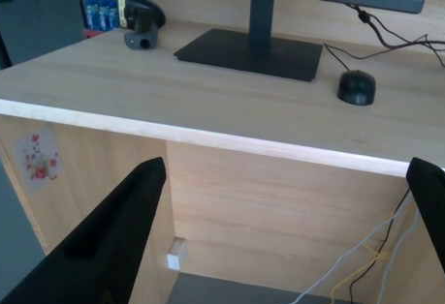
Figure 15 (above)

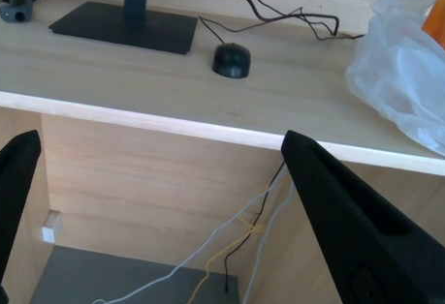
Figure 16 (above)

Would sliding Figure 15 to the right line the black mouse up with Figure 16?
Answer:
no
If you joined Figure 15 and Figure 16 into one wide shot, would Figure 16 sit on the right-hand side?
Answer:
yes
